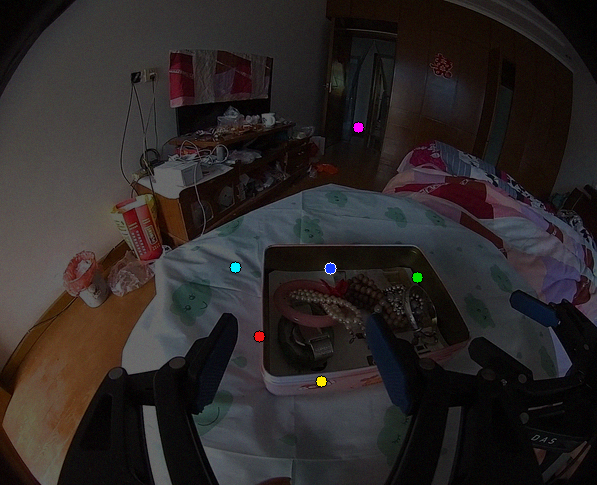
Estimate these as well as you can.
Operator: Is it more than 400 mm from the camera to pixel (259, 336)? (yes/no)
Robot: no
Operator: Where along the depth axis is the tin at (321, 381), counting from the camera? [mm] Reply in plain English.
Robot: 153 mm.
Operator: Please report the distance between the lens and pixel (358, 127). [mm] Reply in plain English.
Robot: Somewhere near 4396 mm.
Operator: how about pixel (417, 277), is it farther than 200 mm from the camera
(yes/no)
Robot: yes
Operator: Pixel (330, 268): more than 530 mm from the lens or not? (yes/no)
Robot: no
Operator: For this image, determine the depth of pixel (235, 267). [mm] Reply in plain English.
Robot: Looks like 275 mm.
